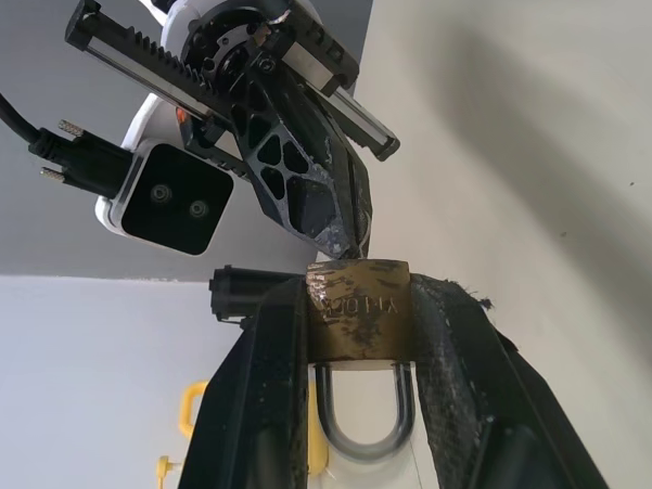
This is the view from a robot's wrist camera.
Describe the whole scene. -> Two black gripper fingers hold a worn brass padlock with a grey metal shackle. Another black robotic gripper, with a small camera-like module and a cable beside it, reaches in and touches or nearly touches the padlock. Behind them are a pale cream surface, a grey area, a white area and some yellow objects.
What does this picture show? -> It shows a brass padlock held between black gripper fingers while a second robotic gripper meets it from the other side.
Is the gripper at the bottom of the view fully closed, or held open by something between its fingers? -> Held open by an object
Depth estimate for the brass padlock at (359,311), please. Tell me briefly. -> Around 90 millimetres.
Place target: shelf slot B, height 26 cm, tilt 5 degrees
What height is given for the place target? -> 26 cm
